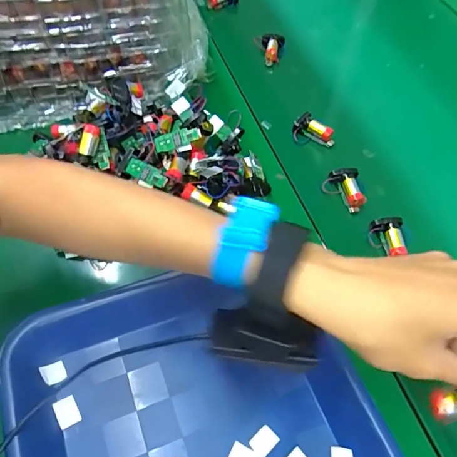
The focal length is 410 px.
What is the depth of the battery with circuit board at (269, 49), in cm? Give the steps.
Endpoints: (269, 33), (269, 67)
True size ≈ 4.9 cm
Apparent size = 67 − 33 = 34 px
Depth = focal length × true size ÷ apparent size = 410 × 4.9 ÷ 34 = 59.1 cm
